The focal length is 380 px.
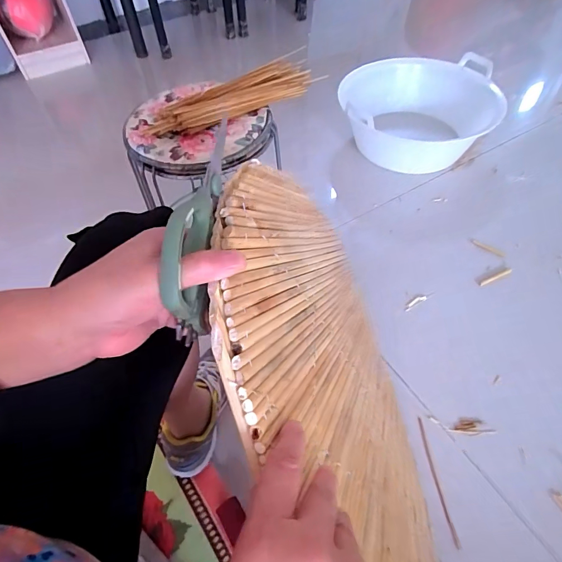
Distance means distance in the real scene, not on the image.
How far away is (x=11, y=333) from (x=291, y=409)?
0.181 m

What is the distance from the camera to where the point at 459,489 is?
0.643 m

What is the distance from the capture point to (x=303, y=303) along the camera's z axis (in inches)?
14.99

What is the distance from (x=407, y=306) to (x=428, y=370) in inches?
6.08

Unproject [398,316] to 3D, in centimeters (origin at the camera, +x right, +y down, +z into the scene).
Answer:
(26.3, 8.0, 85.2)

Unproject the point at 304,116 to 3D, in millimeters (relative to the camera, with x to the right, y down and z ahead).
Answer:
(111, -786, 1830)

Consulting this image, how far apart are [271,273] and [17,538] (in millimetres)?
300

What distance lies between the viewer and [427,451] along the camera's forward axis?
0.674 metres

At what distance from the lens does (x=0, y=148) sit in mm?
1803

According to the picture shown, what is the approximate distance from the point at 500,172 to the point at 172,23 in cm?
192.1

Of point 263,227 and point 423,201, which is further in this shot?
point 423,201

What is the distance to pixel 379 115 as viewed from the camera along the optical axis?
4.388 feet

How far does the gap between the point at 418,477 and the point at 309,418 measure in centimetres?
44.8

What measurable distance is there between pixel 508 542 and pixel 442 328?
1.253 ft

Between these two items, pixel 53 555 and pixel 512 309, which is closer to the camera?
pixel 53 555

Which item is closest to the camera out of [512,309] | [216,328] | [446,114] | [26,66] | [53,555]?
[216,328]

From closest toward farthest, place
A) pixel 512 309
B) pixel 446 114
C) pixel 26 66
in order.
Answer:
pixel 512 309
pixel 446 114
pixel 26 66

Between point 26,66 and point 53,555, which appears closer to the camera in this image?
point 53,555

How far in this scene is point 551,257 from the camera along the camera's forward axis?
3.045 feet

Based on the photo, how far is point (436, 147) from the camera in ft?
3.332

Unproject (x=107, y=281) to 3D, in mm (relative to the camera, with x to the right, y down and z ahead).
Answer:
(-104, 1, 230)

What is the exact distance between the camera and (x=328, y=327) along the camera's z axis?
0.428 meters

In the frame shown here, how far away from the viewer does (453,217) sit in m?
1.016
